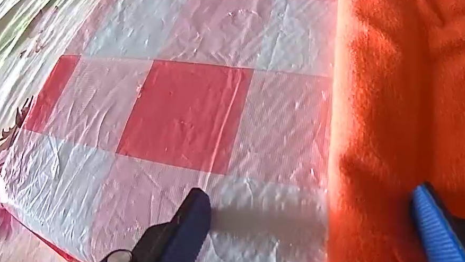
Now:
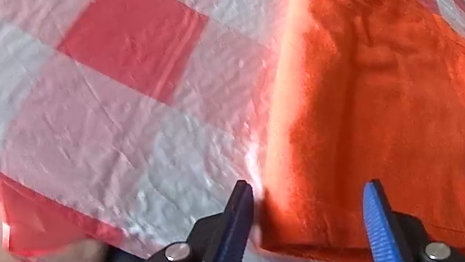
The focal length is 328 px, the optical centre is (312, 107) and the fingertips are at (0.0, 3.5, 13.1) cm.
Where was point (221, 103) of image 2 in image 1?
[280, 156]
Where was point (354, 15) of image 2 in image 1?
out of view
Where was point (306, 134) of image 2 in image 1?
[364, 160]
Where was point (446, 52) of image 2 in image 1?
out of view
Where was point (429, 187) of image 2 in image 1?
out of view
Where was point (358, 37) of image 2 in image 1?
[426, 22]
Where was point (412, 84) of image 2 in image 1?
out of view
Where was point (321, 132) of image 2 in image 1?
[384, 153]
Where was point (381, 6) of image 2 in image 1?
out of view
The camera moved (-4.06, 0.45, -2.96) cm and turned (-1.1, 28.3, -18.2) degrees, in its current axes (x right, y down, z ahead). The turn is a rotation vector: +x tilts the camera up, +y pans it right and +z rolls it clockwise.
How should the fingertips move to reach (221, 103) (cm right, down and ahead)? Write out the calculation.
In image 1: (280, 156)
Lens distortion: small
With the camera's turn undone = (280, 156) rotated by (1.1, -28.3, 18.2) degrees = (78, 115)
Shift in x = 78 - 221 = -143 px
Pixels from centre = 78 - 312 = -234 px
Depth = (focal length * move right - pixels from centre * move ahead) / shift = (328 * (-4.06) - (-234) * (-2.96)) / (-143) = (-1331.68 - 692.64) / (-143) = -2024.32 / (-143) = 14.2 cm
Right of the camera = (x - centre x) * depth / focal length = (221 - 312) * 14.2 / 328 = -3.9 cm
Down from the camera = (y - centre y) * depth / focal length = (103 - 107) * 14.2 / 328 = -0.2 cm
From the fingertips = (right, down, depth) - fingertips = (-3.9, -0.2, 14.2) - (0.0, 3.5, 13.1) = (-3.9, -3.7, 1.1) cm
Between the fingers? no
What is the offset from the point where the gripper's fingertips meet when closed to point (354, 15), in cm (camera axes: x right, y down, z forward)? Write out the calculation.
In image 1: out of view, so can't triangulate
Depth by eye: about 21.9 cm
Right of the camera: about 2.9 cm
Down from the camera: about -6.4 cm
From the fingertips = (right, down, depth) - fingertips = (2.9, -6.4, 21.9) - (0.0, 3.5, 13.1) = (2.9, -9.9, 8.8) cm
Between the fingers? no
